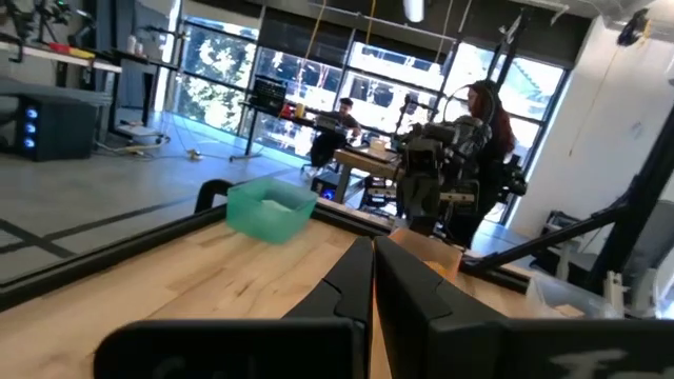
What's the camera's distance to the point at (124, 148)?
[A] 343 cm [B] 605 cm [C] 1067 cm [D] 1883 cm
A
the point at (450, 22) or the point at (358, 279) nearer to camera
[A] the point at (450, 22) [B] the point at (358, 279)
B
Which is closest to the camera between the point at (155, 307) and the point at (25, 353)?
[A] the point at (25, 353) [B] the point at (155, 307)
A
